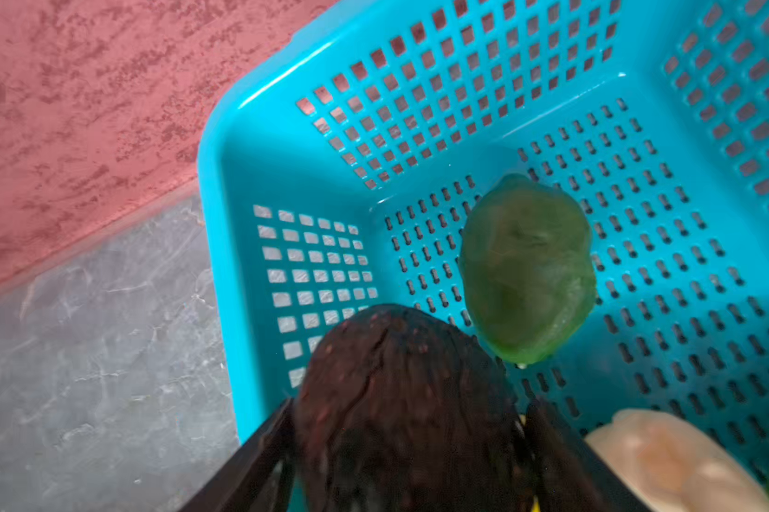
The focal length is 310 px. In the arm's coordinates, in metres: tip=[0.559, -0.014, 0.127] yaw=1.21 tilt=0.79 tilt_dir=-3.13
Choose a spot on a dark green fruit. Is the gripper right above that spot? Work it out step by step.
Dark green fruit: pixel (528, 265)
Spot straight below the gripper: (405, 416)
Offset right in the image ≈ 0.040 m
Offset up in the image ≈ 0.048 m
Image right, in the arm's axes = (cos(yaw), sin(yaw)) = (cos(1.21), sin(1.21)) = (0.353, 0.936)
Image up, in the arm's axes = (-sin(yaw), cos(yaw)) = (-0.936, 0.353)
Move = offset right * image right + offset up * image up = 0.040 * (0.353, 0.936) + 0.048 * (-0.936, 0.353) = (-0.031, 0.054) m
New position = tip + move = (0.559, -0.014) + (-0.031, 0.054) = (0.528, 0.040) m
Length of the move = sqrt((-0.031)^2 + 0.054^2) = 0.062 m
Lined up (within 0.02 m)? 0.062 >= 0.02, so no
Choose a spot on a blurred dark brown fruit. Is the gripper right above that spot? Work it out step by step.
Blurred dark brown fruit: pixel (403, 402)
Spot straight below the gripper: (405, 416)
Offset right in the image ≈ 0.008 m
Offset up in the image ≈ 0.009 m
Image right, in the arm's axes = (cos(yaw), sin(yaw)) = (cos(1.21), sin(1.21)) = (0.353, 0.936)
Image up, in the arm's axes = (-sin(yaw), cos(yaw)) = (-0.936, 0.353)
Move = offset right * image right + offset up * image up = 0.008 * (0.353, 0.936) + 0.009 * (-0.936, 0.353) = (-0.006, 0.011) m
New position = tip + move = (0.559, -0.014) + (-0.006, 0.011) = (0.553, -0.003) m
Length of the move = sqrt((-0.006)^2 + 0.011^2) = 0.013 m
Lined up (within 0.02 m)? 0.013 < 0.02, so yes
